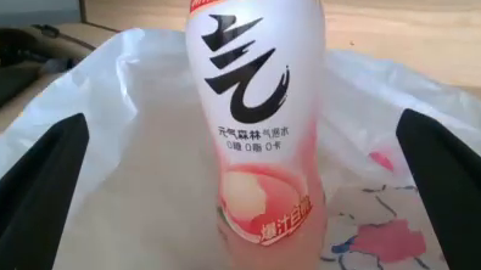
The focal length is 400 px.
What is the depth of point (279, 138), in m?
0.184
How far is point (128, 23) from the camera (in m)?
0.581
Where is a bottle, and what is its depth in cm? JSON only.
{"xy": [255, 29], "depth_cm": 15.9}
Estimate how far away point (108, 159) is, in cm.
19.1
